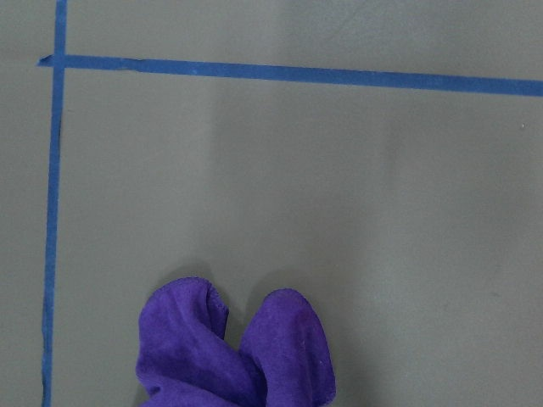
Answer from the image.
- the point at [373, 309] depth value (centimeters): 28.0
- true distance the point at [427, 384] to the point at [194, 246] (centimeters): 19.5
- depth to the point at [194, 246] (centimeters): 29.9
